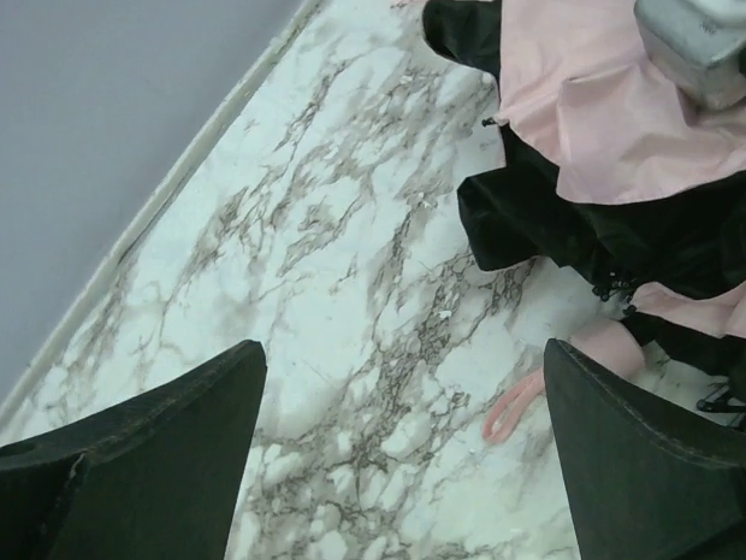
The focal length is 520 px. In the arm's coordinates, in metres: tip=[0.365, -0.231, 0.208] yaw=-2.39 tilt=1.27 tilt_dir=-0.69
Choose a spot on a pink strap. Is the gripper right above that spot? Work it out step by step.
Pink strap: pixel (517, 399)
Spot straight below the gripper: (537, 420)
Error right in the image ~ -0.010 m
Error up in the image ~ 0.014 m
Image right, in the arm's axes = (cos(yaw), sin(yaw)) = (cos(-2.39), sin(-2.39)) = (-0.731, -0.683)
Image up, in the arm's axes = (-sin(yaw), cos(yaw)) = (0.683, -0.731)
Move = error right * image right + error up * image up = -0.010 * (-0.731, -0.683) + 0.014 * (0.683, -0.731) = (0.017, -0.003) m
Target = tip + move = (0.365, -0.231) + (0.017, -0.003) = (0.382, -0.234) m
Length of the move = sqrt(0.017**2 + (-0.003)**2) = 0.017 m
Lined up (within 0.02 m)? 0.017 < 0.02, so yes
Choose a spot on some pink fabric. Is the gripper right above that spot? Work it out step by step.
Pink fabric: pixel (594, 107)
Spot straight below the gripper: (537, 420)
Error right in the image ~ 0.061 m
Error up in the image ~ 0.102 m
Image right, in the arm's axes = (cos(yaw), sin(yaw)) = (cos(-2.39), sin(-2.39)) = (-0.731, -0.683)
Image up, in the arm's axes = (-sin(yaw), cos(yaw)) = (0.683, -0.731)
Move = error right * image right + error up * image up = 0.061 * (-0.731, -0.683) + 0.102 * (0.683, -0.731) = (0.025, -0.116) m
Target = tip + move = (0.365, -0.231) + (0.025, -0.116) = (0.390, -0.347) m
Length of the move = sqrt(0.025**2 + (-0.116)**2) = 0.119 m
Lined up (within 0.02 m)? 0.119 >= 0.02, so no
